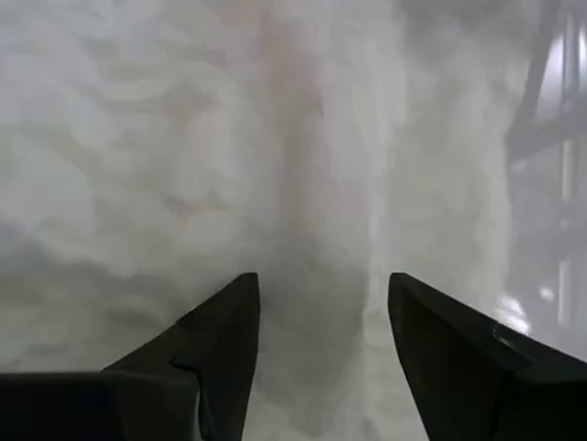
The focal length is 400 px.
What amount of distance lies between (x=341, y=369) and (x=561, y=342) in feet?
0.32

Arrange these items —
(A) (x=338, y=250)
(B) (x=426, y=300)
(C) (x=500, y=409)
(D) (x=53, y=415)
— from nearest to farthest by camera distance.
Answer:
(D) (x=53, y=415), (C) (x=500, y=409), (B) (x=426, y=300), (A) (x=338, y=250)

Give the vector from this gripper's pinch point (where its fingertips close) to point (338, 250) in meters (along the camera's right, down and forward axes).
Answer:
(0.005, -0.011, 0.011)

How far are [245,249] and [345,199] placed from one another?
35 millimetres

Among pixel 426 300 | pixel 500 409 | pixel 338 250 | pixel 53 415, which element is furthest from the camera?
pixel 338 250

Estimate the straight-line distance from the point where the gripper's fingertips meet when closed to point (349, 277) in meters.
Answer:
0.01

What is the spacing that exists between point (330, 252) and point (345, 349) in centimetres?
2.9

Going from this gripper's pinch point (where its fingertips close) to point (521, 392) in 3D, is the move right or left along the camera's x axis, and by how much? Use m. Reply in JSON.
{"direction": "right", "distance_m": 0.023}

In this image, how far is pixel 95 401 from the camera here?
0.04 metres

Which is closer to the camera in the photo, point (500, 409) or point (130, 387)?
point (130, 387)

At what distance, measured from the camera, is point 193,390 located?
55mm

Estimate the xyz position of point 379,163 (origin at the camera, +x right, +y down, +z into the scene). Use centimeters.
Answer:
(2.8, -1.9, 13.0)

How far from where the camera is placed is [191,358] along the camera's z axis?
0.201ft

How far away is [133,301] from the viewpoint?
0.338ft

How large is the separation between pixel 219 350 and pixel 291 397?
2.17 inches

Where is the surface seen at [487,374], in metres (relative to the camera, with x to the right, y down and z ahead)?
(0.031, 0.024, 0.063)

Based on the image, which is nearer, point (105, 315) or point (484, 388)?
point (484, 388)

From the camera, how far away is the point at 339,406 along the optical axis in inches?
4.58

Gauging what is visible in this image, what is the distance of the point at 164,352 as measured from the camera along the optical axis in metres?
0.06

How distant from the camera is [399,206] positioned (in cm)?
13.3

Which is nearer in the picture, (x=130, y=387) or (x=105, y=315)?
(x=130, y=387)

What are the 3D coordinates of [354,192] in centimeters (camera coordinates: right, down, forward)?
(1.9, -0.9, 12.4)

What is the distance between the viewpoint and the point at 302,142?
0.392 ft

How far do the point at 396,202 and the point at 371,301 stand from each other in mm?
34

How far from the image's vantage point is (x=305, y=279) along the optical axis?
11.7 cm

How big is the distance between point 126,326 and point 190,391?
0.06m
